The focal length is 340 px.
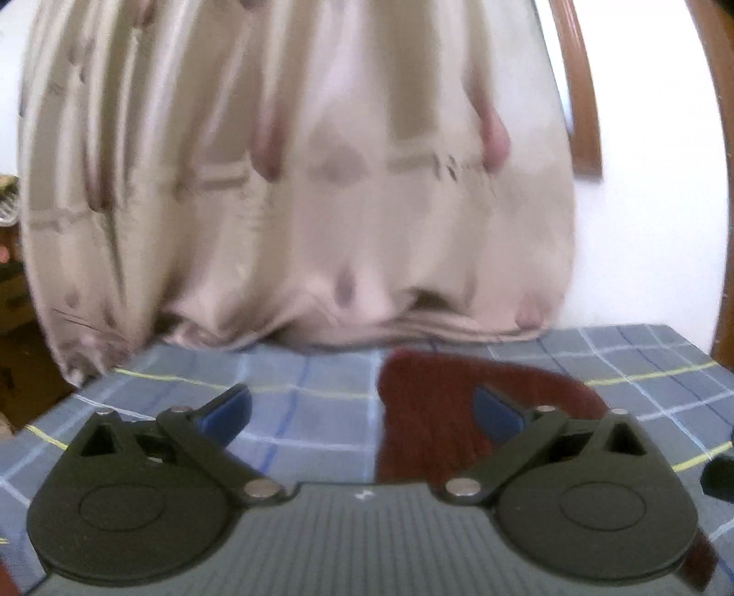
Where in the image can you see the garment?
(426, 412)

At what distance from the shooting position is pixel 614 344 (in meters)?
0.540

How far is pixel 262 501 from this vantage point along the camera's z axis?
0.057 metres

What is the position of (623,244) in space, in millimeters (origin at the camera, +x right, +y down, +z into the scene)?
(549, -131, 575)

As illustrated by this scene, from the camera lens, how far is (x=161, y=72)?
1.320 feet

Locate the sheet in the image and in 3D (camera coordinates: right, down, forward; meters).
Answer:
(298, 394), at (-0.093, 0.122, 0.458)

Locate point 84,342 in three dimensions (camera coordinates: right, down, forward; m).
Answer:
(-0.832, 0.110, 0.755)

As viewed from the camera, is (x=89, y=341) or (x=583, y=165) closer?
(x=583, y=165)

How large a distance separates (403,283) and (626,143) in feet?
1.898

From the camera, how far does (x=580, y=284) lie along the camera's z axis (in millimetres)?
618

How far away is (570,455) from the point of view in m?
0.076

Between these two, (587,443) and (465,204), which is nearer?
(587,443)

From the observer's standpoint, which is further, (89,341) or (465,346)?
(89,341)

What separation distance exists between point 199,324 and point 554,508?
623 mm

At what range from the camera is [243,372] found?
505 mm

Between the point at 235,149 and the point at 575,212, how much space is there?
65.3 centimetres

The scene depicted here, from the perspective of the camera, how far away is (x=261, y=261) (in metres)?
0.564

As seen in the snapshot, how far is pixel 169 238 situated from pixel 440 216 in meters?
0.478

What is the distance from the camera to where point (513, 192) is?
0.563 m
